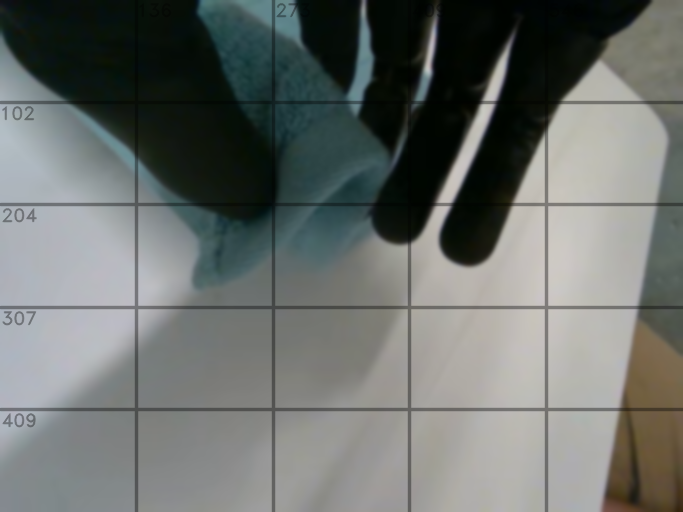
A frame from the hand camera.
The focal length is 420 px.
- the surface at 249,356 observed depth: 0.19 meters
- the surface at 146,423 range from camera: 0.16 meters
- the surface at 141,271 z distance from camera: 0.18 meters
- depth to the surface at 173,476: 0.16 meters
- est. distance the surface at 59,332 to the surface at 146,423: 0.05 meters
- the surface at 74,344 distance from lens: 0.16 meters
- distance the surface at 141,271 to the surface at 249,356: 0.06 meters
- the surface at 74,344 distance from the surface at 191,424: 0.06 meters
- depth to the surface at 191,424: 0.17 meters
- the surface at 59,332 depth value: 0.16 meters
